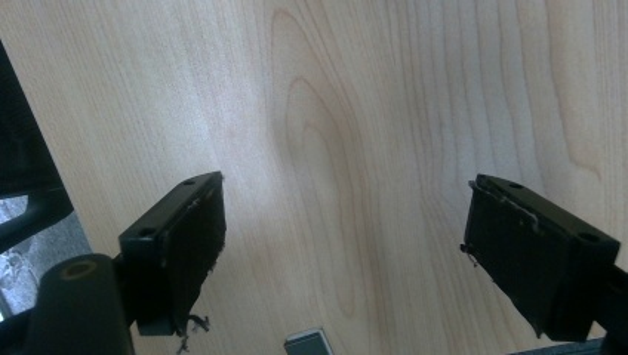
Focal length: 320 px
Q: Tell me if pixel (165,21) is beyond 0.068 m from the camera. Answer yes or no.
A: yes
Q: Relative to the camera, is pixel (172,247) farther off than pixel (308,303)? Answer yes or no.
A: no
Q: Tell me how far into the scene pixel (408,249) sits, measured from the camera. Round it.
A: approx. 0.16 m
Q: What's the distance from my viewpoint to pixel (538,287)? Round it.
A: approx. 0.07 m
